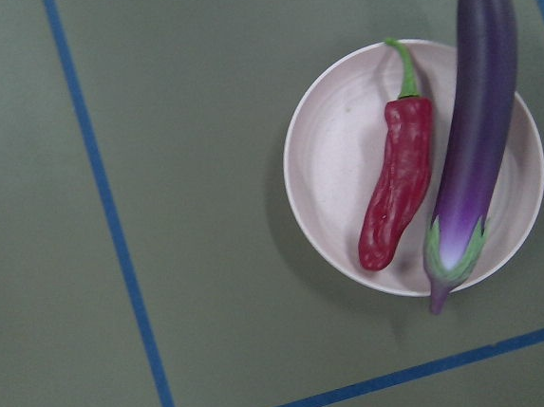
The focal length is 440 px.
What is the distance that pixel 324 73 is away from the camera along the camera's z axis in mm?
340

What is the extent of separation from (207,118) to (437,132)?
0.190m

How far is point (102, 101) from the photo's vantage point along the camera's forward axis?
0.366m

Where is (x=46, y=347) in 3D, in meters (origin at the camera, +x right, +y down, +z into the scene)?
(-0.185, 0.118, 0.358)

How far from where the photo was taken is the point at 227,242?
363 mm

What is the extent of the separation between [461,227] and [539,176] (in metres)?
0.085

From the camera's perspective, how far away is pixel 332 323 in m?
0.362

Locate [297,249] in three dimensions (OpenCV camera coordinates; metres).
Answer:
(0.021, 0.038, 0.364)

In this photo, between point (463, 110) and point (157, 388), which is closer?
point (463, 110)

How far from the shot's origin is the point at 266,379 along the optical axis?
0.360 metres

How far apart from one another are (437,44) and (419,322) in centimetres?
22.2

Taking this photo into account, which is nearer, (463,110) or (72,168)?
(463,110)

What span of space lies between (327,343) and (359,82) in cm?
21.5

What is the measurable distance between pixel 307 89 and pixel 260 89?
39 mm

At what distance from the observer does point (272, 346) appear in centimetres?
36.1

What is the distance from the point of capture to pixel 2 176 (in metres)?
0.362

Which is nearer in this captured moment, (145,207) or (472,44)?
(472,44)

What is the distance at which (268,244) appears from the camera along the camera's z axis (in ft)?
1.193

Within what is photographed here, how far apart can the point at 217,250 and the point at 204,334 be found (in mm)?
69

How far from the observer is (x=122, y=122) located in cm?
36.5

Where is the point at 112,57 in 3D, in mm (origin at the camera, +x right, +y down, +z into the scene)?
(-134, -123, 368)
